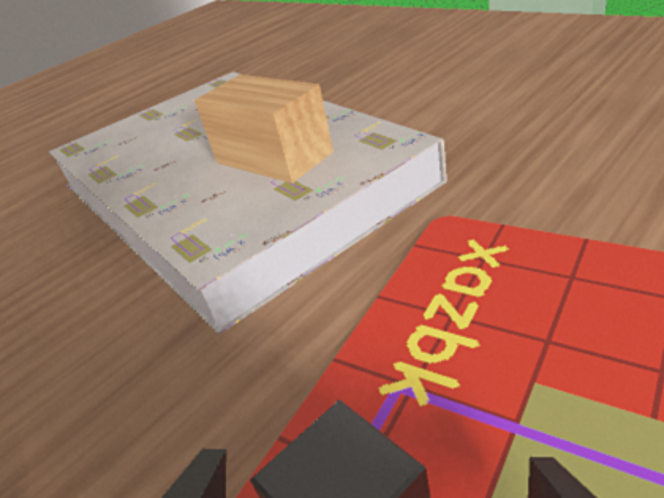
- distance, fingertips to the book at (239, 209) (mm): 154
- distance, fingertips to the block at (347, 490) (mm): 10
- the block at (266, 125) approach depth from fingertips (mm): 121
